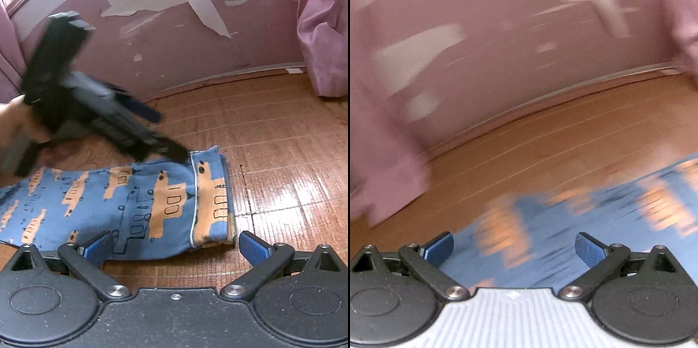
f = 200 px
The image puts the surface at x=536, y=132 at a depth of 38.3 cm.
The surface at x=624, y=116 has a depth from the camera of 35.7 cm.
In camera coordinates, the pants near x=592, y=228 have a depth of 21.5 cm.
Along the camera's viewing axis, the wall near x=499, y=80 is 46.9 cm out.
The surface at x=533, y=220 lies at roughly 24.1 cm from the camera.
